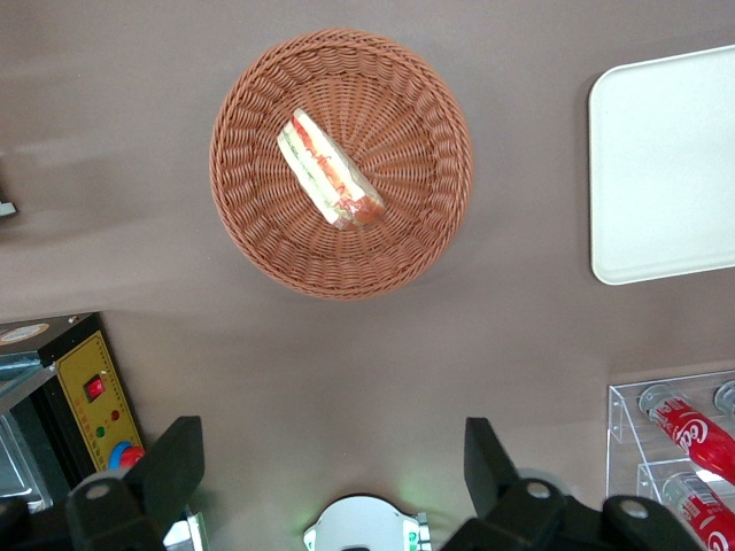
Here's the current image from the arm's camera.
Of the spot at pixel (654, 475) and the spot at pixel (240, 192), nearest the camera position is the spot at pixel (240, 192).
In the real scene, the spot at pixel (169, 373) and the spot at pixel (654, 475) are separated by 0.743 meters, point to point.
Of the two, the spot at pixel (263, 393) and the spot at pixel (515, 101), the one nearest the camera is the spot at pixel (515, 101).
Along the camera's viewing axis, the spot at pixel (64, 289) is 0.601 meters out.
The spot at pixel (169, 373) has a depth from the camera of 0.641 meters.
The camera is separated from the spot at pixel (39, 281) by 0.598 meters.
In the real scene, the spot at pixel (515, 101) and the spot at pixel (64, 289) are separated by 0.632 meters, point to point.
